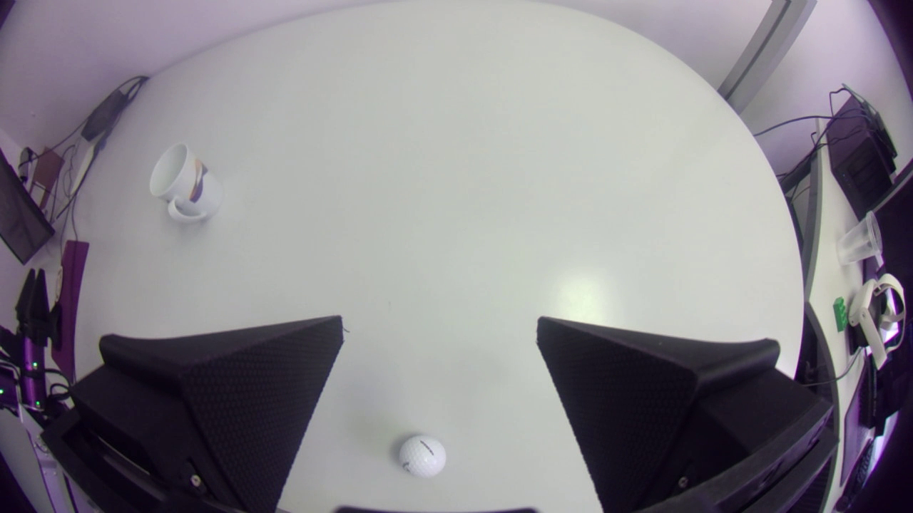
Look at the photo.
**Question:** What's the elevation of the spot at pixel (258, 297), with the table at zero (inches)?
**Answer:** 0.0 inches.

